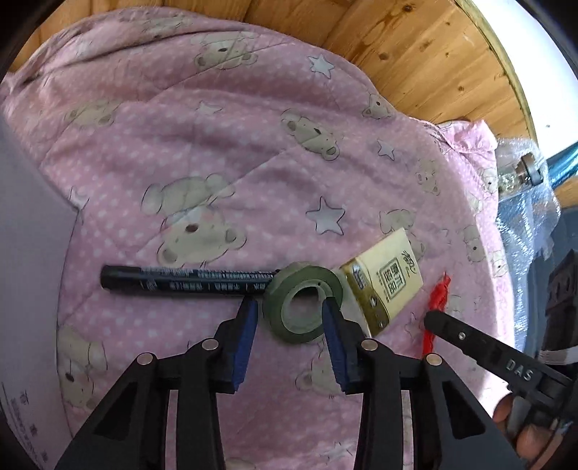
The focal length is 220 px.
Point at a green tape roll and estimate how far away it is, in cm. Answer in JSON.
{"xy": [300, 276], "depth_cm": 11.5}
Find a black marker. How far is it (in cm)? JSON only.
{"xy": [125, 280], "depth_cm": 8.9}
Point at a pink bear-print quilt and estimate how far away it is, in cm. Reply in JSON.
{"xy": [197, 141], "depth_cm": 12.7}
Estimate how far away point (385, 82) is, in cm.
22.2
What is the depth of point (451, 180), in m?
0.267
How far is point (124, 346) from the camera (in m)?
0.087
